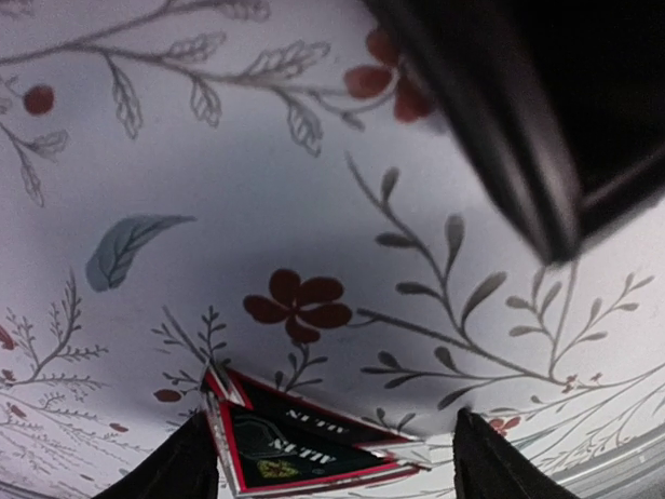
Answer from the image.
Compute the norm of the vector from the surface at (526, 166) to the surface at (64, 472).

23.8 cm

Is the surface at (224, 483) at less than 29 cm from the camera? Write 1 for yes and 0 for no.

1

Depth order question: does the surface at (27, 380) come after the surface at (64, 472) going away from the camera? Write 1 for yes and 0 for no.

0

How far is the surface at (27, 380) away from the surface at (224, 483)?

8.2 cm

I'd like the distance from the camera to the surface at (637, 81).

4.6 cm

What is the depth value of the surface at (242, 297)?

7.0 cm

How far is the surface at (242, 297) located from the surface at (637, 81)?

8.6 cm

